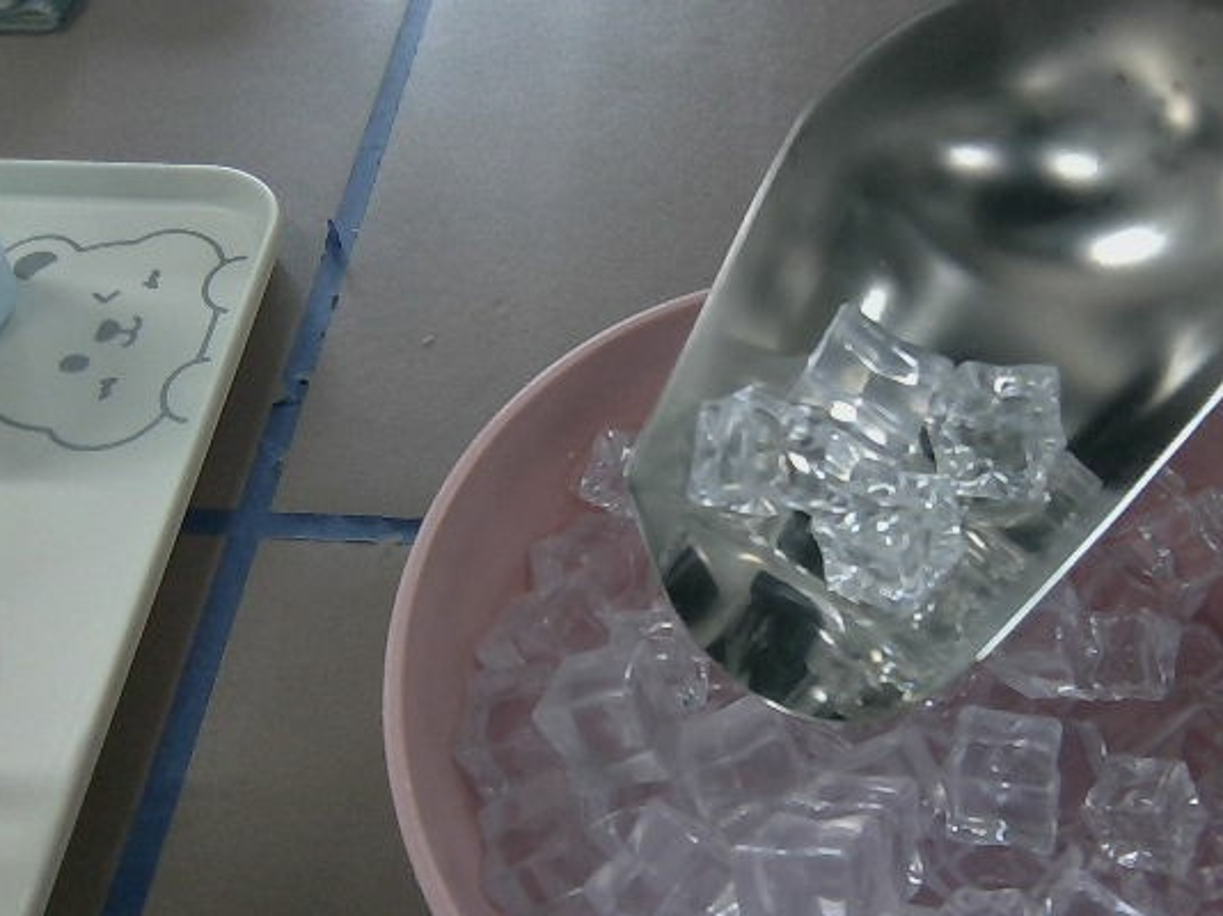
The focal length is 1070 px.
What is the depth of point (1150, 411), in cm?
19.4
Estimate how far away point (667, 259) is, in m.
0.40
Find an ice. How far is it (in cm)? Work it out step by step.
Location: (1004, 756)
Edge pixels: (944, 770), (1057, 787)
Apparent size = √((1057 - 944)² + (787 - 770)²) = 114 px
Real size ≈ 2.4 cm
Depth = focal length × real size / apparent size = 1070 × 2.4 / 114 = 22.5 cm
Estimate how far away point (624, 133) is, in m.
0.44
